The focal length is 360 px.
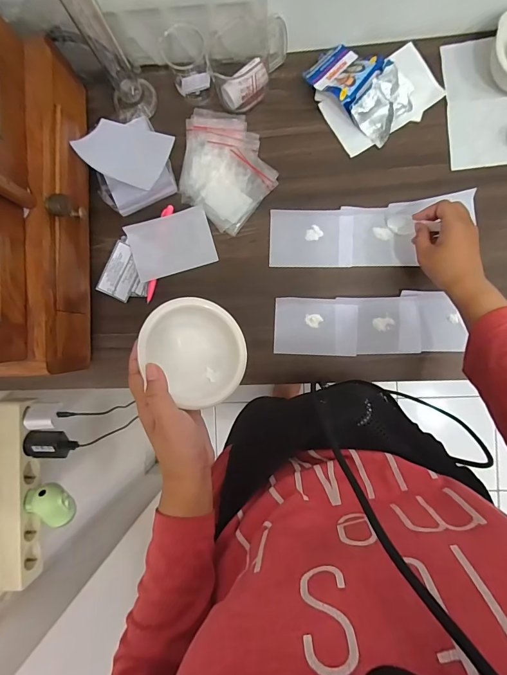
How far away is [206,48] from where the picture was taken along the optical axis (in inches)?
17.03

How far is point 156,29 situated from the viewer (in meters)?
0.44

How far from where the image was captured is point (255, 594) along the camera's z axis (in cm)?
20.9

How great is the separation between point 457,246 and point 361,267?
12.3cm

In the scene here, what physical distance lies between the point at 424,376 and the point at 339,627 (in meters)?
0.36

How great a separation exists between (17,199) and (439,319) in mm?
503

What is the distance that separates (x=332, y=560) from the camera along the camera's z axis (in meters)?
0.23

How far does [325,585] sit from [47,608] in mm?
777

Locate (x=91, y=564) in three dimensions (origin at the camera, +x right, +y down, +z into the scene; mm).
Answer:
(-364, 508, 813)

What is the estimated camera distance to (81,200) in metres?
0.46

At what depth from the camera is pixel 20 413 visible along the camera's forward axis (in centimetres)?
57.3

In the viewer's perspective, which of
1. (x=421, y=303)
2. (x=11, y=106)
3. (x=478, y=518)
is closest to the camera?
(x=478, y=518)

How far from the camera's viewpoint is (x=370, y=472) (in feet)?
1.06

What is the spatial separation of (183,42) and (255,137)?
14.0 cm

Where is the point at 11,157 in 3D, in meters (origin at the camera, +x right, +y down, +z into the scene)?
(-0.249, -0.185, 0.373)

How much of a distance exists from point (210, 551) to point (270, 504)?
0.06 metres

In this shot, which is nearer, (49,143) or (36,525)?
(49,143)

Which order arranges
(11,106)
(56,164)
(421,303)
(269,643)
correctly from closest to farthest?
(269,643) < (11,106) < (56,164) < (421,303)

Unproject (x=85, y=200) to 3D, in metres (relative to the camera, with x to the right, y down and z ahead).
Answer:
(-0.218, -0.178, 0.471)

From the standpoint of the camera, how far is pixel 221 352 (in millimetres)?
367

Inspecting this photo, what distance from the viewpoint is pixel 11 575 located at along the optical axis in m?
0.55

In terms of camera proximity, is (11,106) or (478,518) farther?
(11,106)

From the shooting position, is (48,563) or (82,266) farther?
(48,563)
